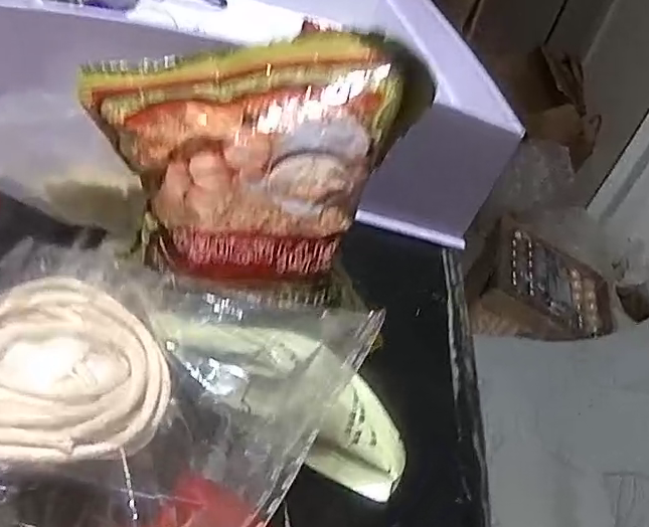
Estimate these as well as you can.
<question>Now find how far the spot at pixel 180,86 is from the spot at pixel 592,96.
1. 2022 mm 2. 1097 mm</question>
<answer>1</answer>
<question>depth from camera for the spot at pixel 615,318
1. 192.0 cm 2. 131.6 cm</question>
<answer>2</answer>
